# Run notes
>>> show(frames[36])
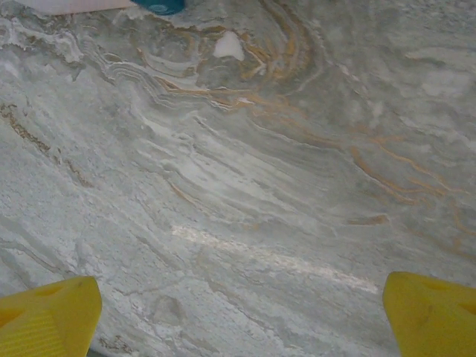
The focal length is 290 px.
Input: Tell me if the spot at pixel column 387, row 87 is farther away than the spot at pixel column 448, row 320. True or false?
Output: True.
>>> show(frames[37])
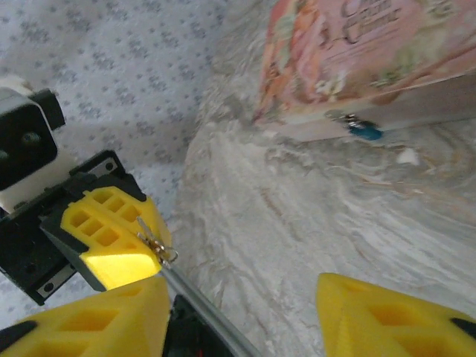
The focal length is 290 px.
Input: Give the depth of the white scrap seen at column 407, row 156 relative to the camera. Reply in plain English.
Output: Measured from the camera, the white scrap seen at column 407, row 156 is 298 millimetres away.
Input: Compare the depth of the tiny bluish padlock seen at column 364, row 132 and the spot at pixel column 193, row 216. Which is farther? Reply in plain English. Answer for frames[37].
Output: Of the tiny bluish padlock seen at column 364, row 132 and the spot at pixel column 193, row 216, the camera is farther from the spot at pixel column 193, row 216.
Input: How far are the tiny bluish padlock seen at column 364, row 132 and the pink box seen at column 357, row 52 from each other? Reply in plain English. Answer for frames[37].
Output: From the tiny bluish padlock seen at column 364, row 132 to the pink box seen at column 357, row 52 it is 80 millimetres.
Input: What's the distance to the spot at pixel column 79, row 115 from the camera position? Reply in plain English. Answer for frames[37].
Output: The spot at pixel column 79, row 115 is at a depth of 642 millimetres.
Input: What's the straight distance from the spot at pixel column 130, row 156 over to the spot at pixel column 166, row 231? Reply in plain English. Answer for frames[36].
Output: Measured point to point, the spot at pixel column 130, row 156 and the spot at pixel column 166, row 231 are 68 millimetres apart.
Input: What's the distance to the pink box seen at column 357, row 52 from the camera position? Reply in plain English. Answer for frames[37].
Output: The distance from the camera to the pink box seen at column 357, row 52 is 270 millimetres.
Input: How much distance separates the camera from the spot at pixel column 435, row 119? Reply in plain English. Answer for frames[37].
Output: The distance from the camera to the spot at pixel column 435, row 119 is 272 millimetres.
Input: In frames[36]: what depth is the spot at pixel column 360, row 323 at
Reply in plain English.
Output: In camera coordinates, the spot at pixel column 360, row 323 has a depth of 205 millimetres.
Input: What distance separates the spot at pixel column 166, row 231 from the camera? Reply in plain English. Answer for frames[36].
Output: The spot at pixel column 166, row 231 has a depth from the camera of 237 millimetres.
